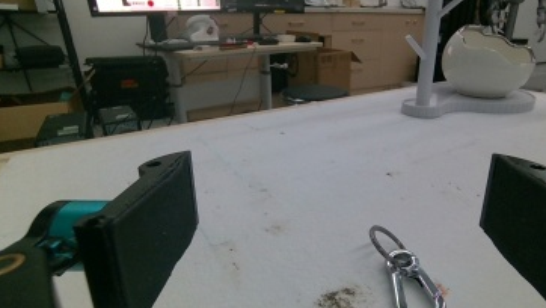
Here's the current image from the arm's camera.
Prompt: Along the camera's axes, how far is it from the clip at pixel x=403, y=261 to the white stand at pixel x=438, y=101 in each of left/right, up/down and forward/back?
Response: 14.5 cm right, then 14.1 cm up, then 31.0 cm forward

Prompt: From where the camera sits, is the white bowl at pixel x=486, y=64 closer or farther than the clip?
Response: farther

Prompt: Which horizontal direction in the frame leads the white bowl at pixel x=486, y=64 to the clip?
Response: left

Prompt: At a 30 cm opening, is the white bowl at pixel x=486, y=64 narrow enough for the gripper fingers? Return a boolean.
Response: true

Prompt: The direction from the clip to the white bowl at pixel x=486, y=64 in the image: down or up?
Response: up

